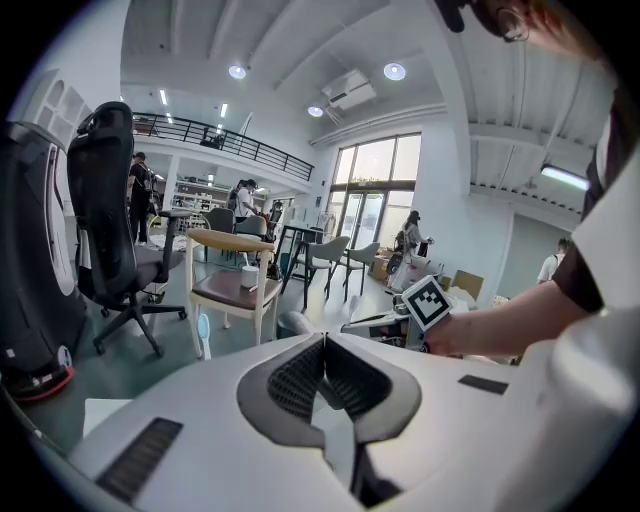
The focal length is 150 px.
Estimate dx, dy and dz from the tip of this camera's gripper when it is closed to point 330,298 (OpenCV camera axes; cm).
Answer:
(10.2, 43.8, 173.2)

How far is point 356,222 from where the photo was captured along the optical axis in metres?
4.988

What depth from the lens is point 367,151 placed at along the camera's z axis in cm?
462.6

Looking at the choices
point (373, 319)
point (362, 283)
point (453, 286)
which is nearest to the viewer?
point (373, 319)

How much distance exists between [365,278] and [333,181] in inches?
172.33

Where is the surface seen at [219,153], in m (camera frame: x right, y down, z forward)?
(-3.273, -3.392, 3.728)

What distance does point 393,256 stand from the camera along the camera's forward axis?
104.33 inches

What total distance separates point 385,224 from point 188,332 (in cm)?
474.0

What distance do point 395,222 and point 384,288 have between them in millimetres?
2278

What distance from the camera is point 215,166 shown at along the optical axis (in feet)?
13.364

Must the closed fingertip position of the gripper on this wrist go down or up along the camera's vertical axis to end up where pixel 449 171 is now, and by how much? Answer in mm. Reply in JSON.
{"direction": "up", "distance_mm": 2093}

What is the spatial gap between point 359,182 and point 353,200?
672 millimetres

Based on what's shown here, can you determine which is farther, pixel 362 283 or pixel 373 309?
pixel 362 283

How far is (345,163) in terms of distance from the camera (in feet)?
17.432

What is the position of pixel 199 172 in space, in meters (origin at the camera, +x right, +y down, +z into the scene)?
(-4.492, -3.193, 4.227)

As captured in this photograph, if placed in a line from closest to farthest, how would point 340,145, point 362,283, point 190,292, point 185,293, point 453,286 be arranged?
1. point 190,292
2. point 185,293
3. point 362,283
4. point 453,286
5. point 340,145

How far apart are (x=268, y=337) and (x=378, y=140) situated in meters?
6.162

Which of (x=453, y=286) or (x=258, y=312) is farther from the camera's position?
(x=453, y=286)

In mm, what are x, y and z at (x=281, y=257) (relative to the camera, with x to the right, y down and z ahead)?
(-635, -24, 2349)

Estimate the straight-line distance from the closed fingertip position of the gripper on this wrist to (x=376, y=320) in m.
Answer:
0.183

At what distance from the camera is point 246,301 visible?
59.0 cm

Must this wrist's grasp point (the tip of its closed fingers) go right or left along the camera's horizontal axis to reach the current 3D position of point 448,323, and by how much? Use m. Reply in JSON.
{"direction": "right", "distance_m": 0.198}

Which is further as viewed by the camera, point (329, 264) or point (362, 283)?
point (362, 283)

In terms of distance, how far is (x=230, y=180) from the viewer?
507.5 centimetres

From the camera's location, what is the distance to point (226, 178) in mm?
4927

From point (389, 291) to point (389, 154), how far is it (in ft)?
14.135

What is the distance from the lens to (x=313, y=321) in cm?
128.2
